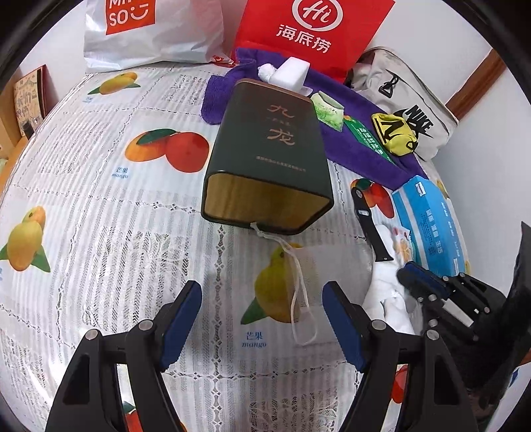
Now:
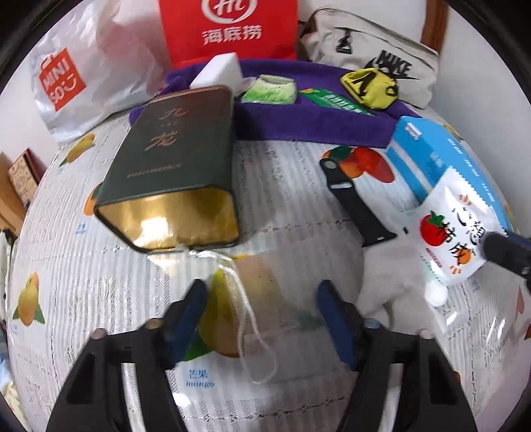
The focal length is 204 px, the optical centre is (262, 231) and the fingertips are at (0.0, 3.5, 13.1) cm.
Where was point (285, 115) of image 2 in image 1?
[339, 141]
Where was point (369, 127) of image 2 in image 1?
[389, 173]
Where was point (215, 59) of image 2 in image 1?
[292, 62]
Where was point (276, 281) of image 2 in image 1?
[318, 270]
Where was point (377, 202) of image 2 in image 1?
[382, 231]
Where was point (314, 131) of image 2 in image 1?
[351, 161]
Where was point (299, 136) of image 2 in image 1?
[340, 160]
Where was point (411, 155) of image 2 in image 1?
[412, 205]
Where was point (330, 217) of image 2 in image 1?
[351, 232]
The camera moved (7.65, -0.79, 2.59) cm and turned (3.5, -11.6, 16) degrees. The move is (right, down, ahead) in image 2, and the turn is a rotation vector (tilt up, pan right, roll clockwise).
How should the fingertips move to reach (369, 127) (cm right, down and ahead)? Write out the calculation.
Match in image 1: (389, 173)
Lens distortion: too large to triangulate
Depth ≈ 17.3 cm
Right of the camera ≈ 11.3 cm
Down from the camera ≈ -10.9 cm
Offset = (right, down, depth) - fingertips = (11.3, -10.9, 17.3) - (0.0, 3.5, 13.1) = (11.3, -14.4, 4.2) cm
Is that point where the fingertips would close? no
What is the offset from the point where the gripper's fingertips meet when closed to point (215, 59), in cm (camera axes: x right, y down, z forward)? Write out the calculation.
Match in image 1: (292, 62)
Lens distortion: too large to triangulate
Depth ≈ 17.9 cm
Right of the camera ≈ -5.7 cm
Down from the camera ≈ -20.9 cm
Offset = (right, down, depth) - fingertips = (-5.7, -20.9, 17.9) - (0.0, 3.5, 13.1) = (-5.7, -24.4, 4.8) cm
Is that point where the fingertips would close? no
